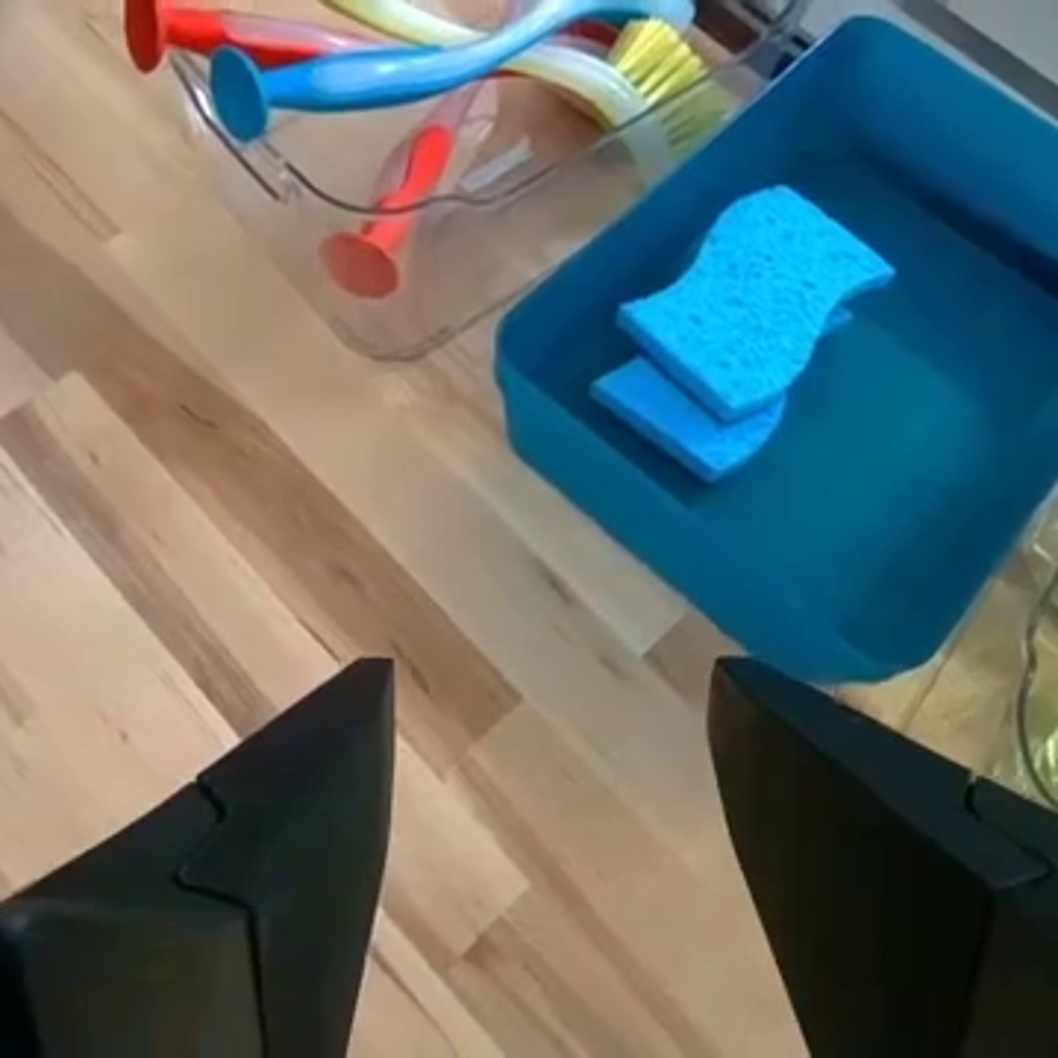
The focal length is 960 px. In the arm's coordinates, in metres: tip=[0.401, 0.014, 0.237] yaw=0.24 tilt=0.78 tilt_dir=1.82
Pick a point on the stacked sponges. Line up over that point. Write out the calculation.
Stacked sponges: at (747, 318)
Where the gripper would land: (514, 865)
Error right in the image ≈ 0.096 m
Error up in the image ≈ 0.206 m
Image right, in the arm's axes = (cos(yaw), sin(yaw)) = (cos(0.24), sin(0.24)) = (0.971, 0.238)
Image up, in the arm's axes = (-sin(yaw), cos(yaw)) = (-0.238, 0.971)
Move = error right × image right + error up × image up = 0.096 × (0.971, 0.238) + 0.206 × (-0.238, 0.971) = (0.044, 0.223) m
New position = tip + move = (0.401, 0.014) + (0.044, 0.223) = (0.445, 0.237) m
Distance to move = √(0.044² + 0.223²) = 0.227 m
Already lined up (within 0.02 m)? 0.227 ≥ 0.02, so no
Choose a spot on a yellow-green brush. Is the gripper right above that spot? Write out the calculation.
Yellow-green brush: at (583, 74)
Where the gripper would land: (514, 865)
Error right in the image ≈ 0.030 m
Error up in the image ≈ 0.313 m
Image right, in the arm's axes = (cos(yaw), sin(yaw)) = (cos(0.24), sin(0.24)) = (0.971, 0.238)
Image up, in the arm's axes = (-sin(yaw), cos(yaw)) = (-0.238, 0.971)
Move = error right × image right + error up × image up = 0.030 × (0.971, 0.238) + 0.313 × (-0.238, 0.971) = (-0.045, 0.311) m
New position = tip + move = (0.401, 0.014) + (-0.045, 0.311) = (0.356, 0.325) m
Distance to move = √((-0.045)² + 0.311²) = 0.314 m
Lined up (within 0.02 m)? 0.314 ≥ 0.02, so no
